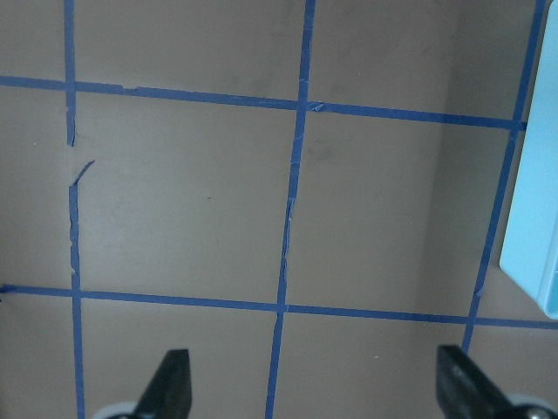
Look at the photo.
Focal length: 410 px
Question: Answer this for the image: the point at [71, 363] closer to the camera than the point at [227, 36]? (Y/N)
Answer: N

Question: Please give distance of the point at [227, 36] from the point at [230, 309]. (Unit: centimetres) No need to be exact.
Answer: around 31 centimeters

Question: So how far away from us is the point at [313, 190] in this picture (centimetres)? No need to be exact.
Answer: around 46 centimeters

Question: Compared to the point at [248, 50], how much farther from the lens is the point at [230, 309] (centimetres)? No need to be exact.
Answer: around 7 centimeters

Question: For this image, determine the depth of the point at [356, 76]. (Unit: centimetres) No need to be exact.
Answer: around 43 centimeters

